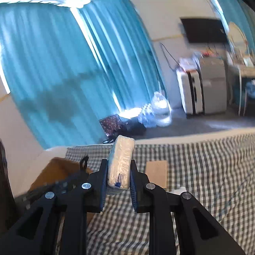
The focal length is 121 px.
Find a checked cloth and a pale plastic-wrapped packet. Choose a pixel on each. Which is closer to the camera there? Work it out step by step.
Checked cloth: pixel (216, 166), depth ≈ 26.8 cm
Pale plastic-wrapped packet: pixel (121, 161), depth ≈ 10.9 cm
Compare the depths: 10.9 < 26.8
Answer: pale plastic-wrapped packet
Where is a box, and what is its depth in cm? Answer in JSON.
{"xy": [55, 170], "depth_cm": 44.3}
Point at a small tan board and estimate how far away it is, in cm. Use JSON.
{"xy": [156, 173], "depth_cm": 35.3}
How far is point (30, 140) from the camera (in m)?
0.730
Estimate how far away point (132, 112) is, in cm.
210.0
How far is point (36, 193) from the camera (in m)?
0.141
